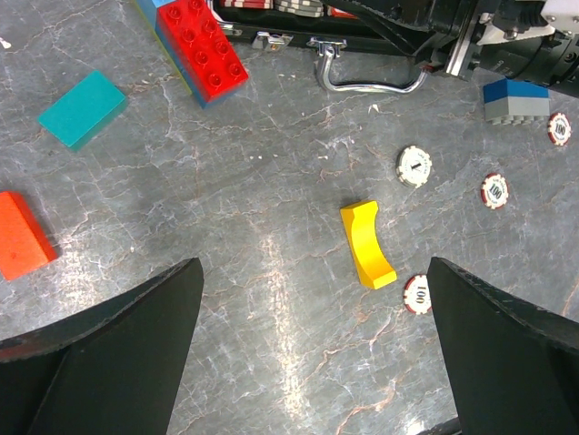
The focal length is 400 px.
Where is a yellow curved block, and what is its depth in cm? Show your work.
Pixel: (376, 273)
Edge pixels: (357, 202), (380, 287)
Apparent span = sqrt((380 - 357)^2 + (287 - 202)^2) = 88 px
True span: about 7.8 cm
Depth = focal length * true span / apparent span = 400 * 7.8 / 88 = 35.5 cm
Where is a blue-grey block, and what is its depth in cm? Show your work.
Pixel: (513, 109)
Edge pixels: (484, 110), (549, 110)
Apparent span = 549 - 484 = 65 px
True span: about 7.1 cm
Depth = focal length * true span / apparent span = 400 * 7.1 / 65 = 43.7 cm
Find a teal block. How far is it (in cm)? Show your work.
Pixel: (93, 103)
Edge pixels: (55, 136), (113, 84)
Apparent span = sqrt((113 - 55)^2 + (136 - 84)^2) = 78 px
True span: about 5.0 cm
Depth = focal length * true span / apparent span = 400 * 5.0 / 78 = 25.6 cm
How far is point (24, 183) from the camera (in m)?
0.26
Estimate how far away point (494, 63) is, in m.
0.23
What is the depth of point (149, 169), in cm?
29.5
